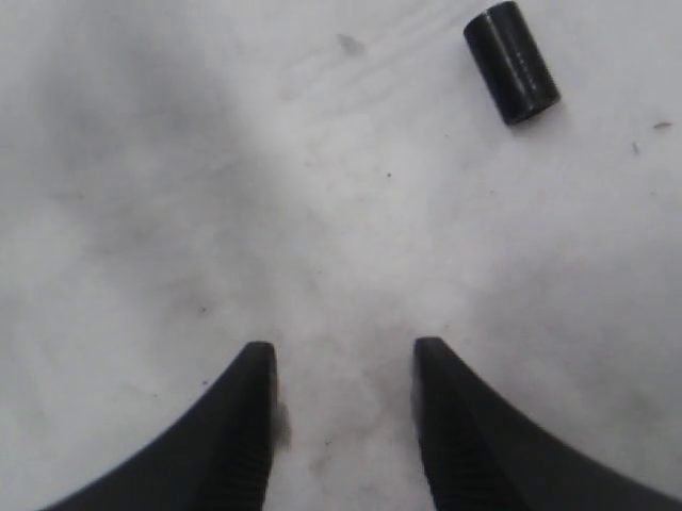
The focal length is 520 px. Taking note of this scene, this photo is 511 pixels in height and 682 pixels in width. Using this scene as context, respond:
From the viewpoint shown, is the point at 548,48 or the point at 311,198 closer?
the point at 548,48

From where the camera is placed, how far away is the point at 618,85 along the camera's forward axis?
6.44 inches

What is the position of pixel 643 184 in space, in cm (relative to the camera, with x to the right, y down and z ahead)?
(9.3, -1.5, 16.3)

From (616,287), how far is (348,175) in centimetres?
9.4

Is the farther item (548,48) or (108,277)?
(108,277)

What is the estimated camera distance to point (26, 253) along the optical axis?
0.725 ft

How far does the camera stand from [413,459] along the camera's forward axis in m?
0.184

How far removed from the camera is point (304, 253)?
19.1 centimetres

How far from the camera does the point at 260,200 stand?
0.639 feet

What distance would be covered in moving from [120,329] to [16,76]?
0.114 metres

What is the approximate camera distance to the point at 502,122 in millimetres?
172

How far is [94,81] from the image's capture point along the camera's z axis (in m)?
0.210

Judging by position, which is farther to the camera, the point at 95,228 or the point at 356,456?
the point at 95,228

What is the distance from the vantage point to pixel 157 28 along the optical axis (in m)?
0.202

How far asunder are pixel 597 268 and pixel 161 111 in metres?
0.166

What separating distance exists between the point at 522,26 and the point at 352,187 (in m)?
0.074

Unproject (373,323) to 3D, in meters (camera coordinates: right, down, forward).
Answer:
(0.011, 0.032, 0.186)

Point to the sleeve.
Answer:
(512, 63)
